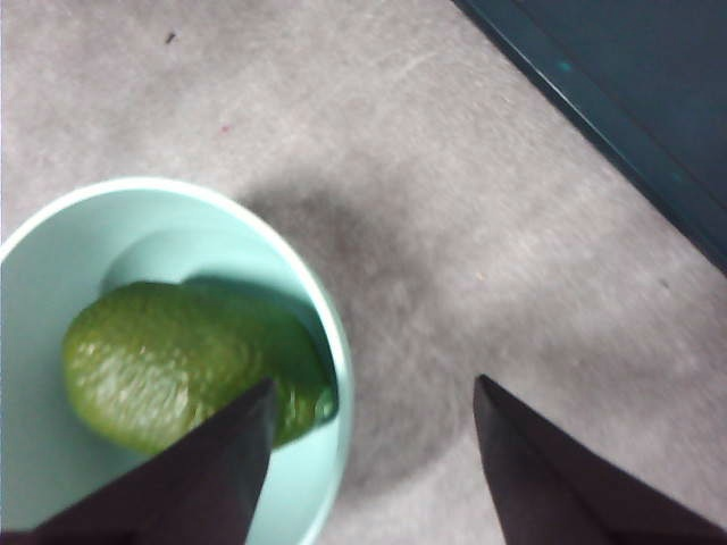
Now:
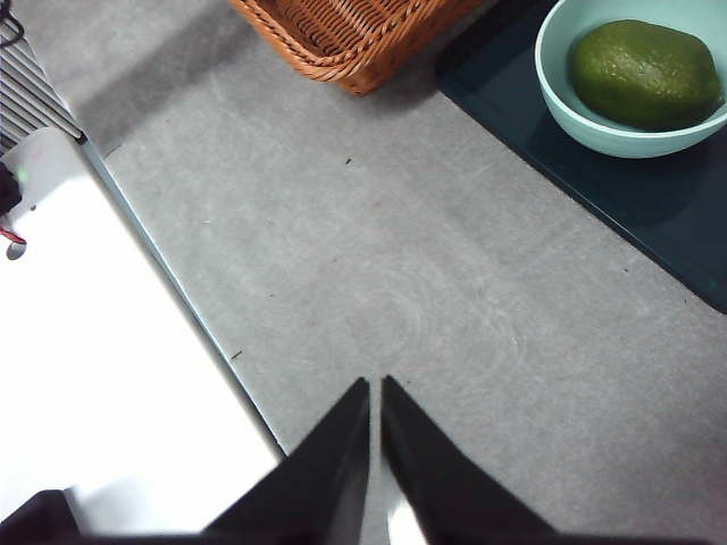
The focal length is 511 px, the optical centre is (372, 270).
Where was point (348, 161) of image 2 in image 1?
[170, 39]
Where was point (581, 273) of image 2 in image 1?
[581, 285]
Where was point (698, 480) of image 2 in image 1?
out of view
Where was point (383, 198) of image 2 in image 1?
[234, 120]
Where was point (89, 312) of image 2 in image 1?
out of view
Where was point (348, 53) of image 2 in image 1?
out of view
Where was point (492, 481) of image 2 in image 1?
on the gripper
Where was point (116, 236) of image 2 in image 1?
out of view
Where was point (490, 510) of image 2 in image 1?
on the gripper
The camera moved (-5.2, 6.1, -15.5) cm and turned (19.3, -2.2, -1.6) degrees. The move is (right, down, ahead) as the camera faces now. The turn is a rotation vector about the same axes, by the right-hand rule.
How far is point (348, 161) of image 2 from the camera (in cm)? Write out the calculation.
Same point in image 1: (170, 39)
Lens distortion: small
Without the rotation = (170, 39) rotated by (-19.3, 2.2, 1.6) degrees = (212, 222)
Disparity in x = 212 - 348 = -136 px
Pixels from centre = 212 - 372 = -160 px
Depth = (focal length * move right - pixels from centre * move ahead) / disparity = (511 * (-5.2) - (-160) * (-15.5)) / (-136) = (-2657.2 - 2480) / (-136) = -5137.2 / (-136) = 37.8 cm
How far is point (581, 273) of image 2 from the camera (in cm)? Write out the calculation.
Same point in image 1: (581, 285)
Lens distortion: small
Without the rotation = (581, 285) rotated by (-19.3, 2.2, 1.6) degrees = (618, 475)
Disparity in y = 475 - 273 = 202 px
Pixels from centre = 475 - 270 = 205 px
Depth = (focal length * move down - pixels from centre * move ahead) / disparity = (511 * 6.1 - 205 * (-15.5)) / 202 = (3117.1 - (-3177.5)) / 202 = 6294.6 / 202 = 31.2 cm
